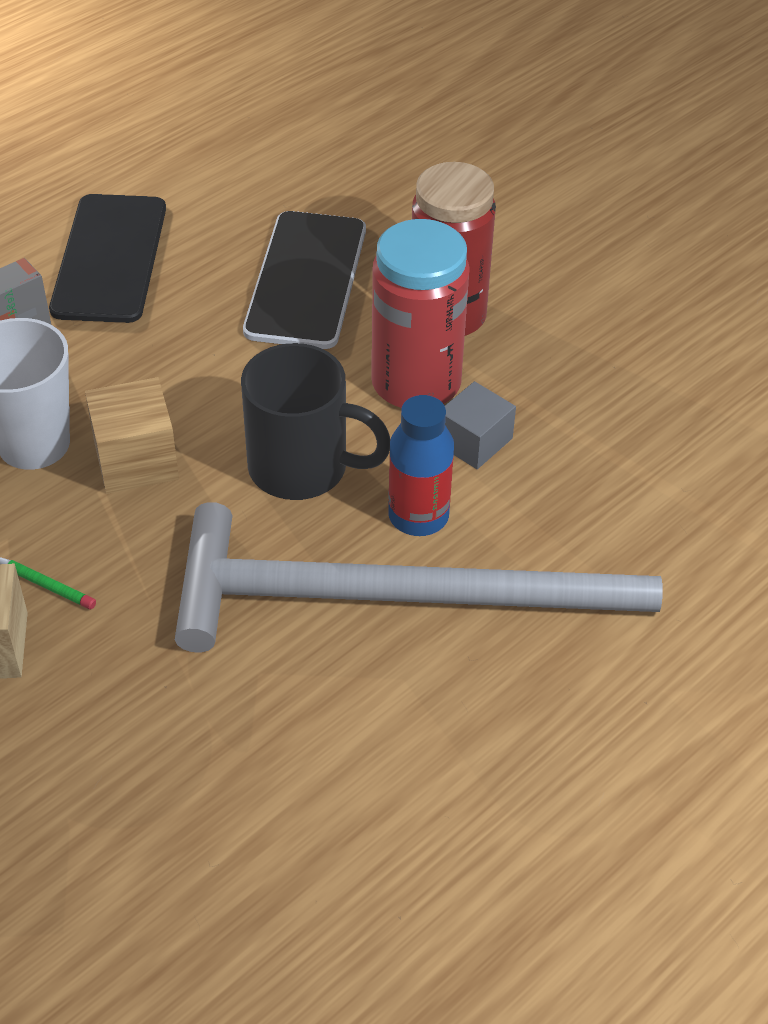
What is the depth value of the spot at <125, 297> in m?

roughly 1.260 m

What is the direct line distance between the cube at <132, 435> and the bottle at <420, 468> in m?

roughly 0.207 m

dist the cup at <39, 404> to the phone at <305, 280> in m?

roughly 0.280 m

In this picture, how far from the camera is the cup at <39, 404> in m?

roughly 1.091 m

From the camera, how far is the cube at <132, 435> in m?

roughly 1.098 m

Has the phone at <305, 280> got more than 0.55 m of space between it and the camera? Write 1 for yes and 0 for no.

1

